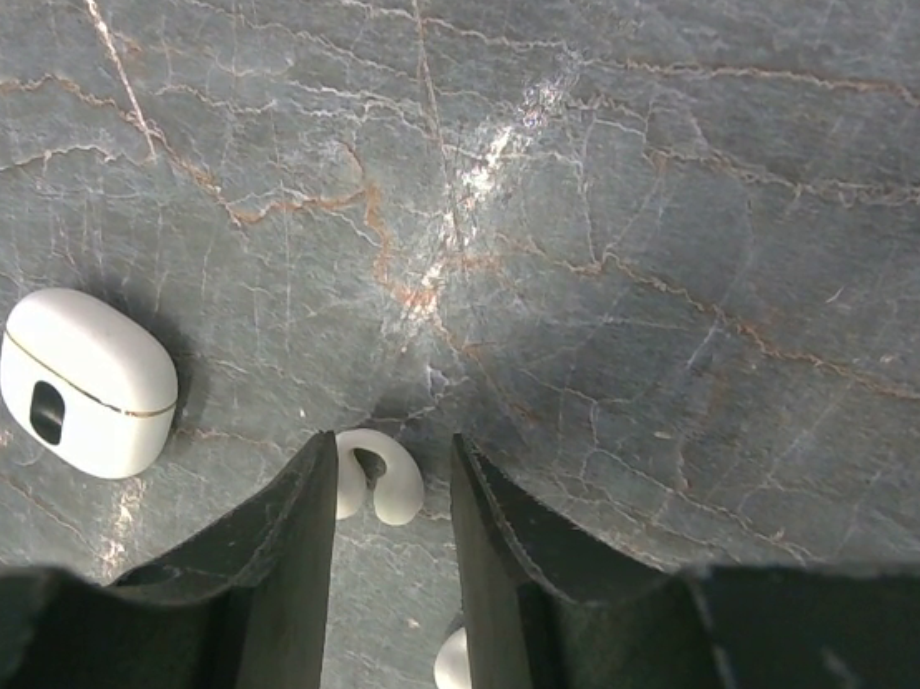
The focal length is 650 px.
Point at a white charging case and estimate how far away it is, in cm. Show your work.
Position in the image: (87, 379)
Edge pixels: (6, 328), (166, 435)
Apparent size = √((166 - 6)² + (435 - 328)²) = 192 px
True size ≈ 5.1 cm
Distance = focal length × true size / apparent size = 650 × 5.1 / 192 = 17.3 cm
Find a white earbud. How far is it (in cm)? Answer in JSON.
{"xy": [397, 490], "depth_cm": 15.3}
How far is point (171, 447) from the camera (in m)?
0.190
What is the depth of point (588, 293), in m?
0.133
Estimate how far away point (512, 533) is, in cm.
8.9
